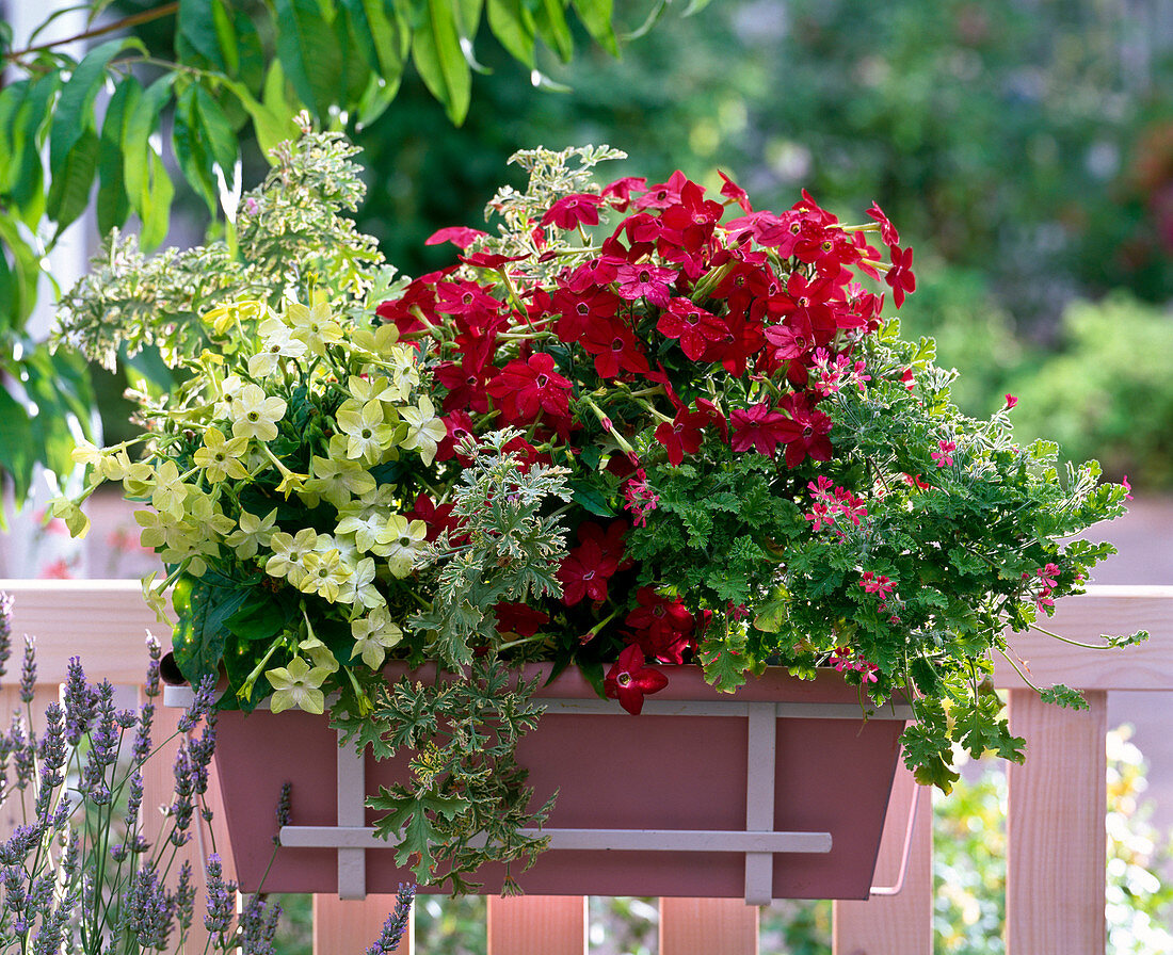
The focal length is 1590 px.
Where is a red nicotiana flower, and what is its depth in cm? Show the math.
Location: (530, 389)
Edge pixels: (488, 388), (569, 390)
Apparent span = √((569 - 488)² + (390 - 388)²) = 81 px
Actual span ≈ 6.1 cm
Depth = focal length × actual span / apparent span = 1590 × 6.1 / 81 = 119.7 cm
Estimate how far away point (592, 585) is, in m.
1.206
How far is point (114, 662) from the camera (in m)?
1.488
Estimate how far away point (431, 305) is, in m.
1.312
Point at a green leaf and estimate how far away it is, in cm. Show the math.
Location: (148, 164)
Edge pixels: (149, 85), (149, 247)
Apparent span = 247 - 85 = 162 px
Actual span ≈ 15.4 cm
Depth = focal length × actual span / apparent span = 1590 × 15.4 / 162 = 151.1 cm
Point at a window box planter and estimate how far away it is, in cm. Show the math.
Location: (612, 796)
Edge pixels: (225, 808), (888, 784)
Apparent span = √((888 - 225)² + (808 - 784)²) = 663 px
Actual span ≈ 53.4 cm
Depth = focal length × actual span / apparent span = 1590 × 53.4 / 663 = 128.1 cm
